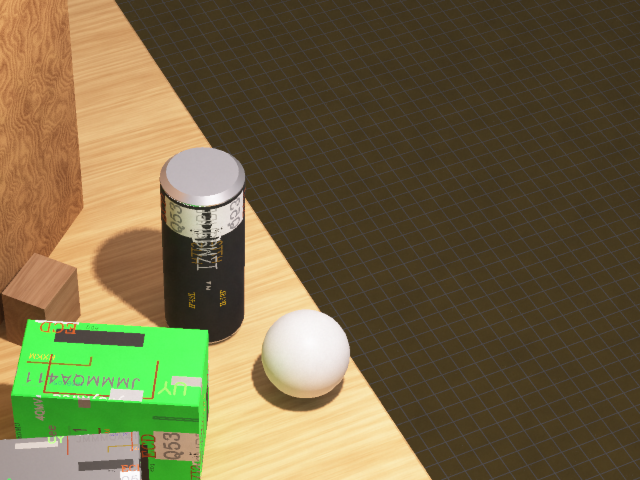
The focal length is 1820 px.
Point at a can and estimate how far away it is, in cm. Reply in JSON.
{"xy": [203, 241], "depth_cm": 113.6}
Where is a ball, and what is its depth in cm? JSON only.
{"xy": [305, 353], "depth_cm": 113.9}
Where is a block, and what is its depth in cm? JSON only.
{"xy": [40, 295], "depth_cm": 117.2}
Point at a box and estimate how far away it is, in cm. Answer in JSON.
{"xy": [117, 389], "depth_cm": 107.8}
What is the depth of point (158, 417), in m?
1.081
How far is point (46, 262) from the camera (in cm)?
119.3
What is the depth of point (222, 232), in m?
1.135
